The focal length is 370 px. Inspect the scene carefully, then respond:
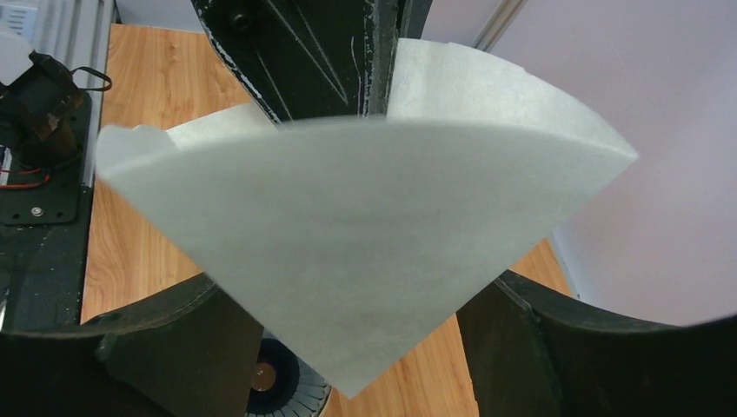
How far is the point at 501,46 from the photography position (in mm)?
817

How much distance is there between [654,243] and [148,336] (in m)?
0.664

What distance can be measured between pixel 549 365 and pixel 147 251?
19.39 inches

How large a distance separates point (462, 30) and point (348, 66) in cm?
81.8

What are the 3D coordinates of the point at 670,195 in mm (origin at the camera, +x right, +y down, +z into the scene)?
(431, -16, 520)

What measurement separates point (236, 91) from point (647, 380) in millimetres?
644

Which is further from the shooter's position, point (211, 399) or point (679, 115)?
point (679, 115)

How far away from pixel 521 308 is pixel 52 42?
71.7 cm

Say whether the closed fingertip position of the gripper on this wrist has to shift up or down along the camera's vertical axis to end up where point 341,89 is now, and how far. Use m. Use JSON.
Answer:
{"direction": "up", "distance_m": 0.052}

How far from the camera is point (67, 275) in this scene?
0.416 m

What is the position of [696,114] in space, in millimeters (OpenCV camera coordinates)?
(440, -122, 489)

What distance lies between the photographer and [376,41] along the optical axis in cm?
9.9

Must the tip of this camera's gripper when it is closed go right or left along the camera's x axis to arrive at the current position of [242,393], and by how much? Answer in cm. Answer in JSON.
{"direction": "left", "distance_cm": 3.1}

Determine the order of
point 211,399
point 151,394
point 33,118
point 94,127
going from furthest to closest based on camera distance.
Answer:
1. point 94,127
2. point 33,118
3. point 211,399
4. point 151,394

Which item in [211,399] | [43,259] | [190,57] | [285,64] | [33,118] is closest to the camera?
[211,399]

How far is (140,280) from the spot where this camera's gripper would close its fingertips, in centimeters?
39.7

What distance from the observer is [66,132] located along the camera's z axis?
17.16 inches

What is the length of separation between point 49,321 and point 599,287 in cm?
76.3

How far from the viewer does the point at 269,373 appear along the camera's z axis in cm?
32.9

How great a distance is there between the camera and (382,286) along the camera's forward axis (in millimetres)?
91

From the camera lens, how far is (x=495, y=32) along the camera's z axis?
814mm

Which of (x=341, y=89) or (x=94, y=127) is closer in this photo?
(x=341, y=89)

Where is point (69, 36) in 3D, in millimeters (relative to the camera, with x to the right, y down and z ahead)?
(-442, -255, 553)

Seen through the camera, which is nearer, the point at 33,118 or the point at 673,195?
the point at 33,118

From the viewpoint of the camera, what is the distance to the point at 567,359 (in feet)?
0.209

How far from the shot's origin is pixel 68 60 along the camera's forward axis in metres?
0.535

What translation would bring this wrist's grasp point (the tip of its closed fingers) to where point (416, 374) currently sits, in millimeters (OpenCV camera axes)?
(75, 206, 344)
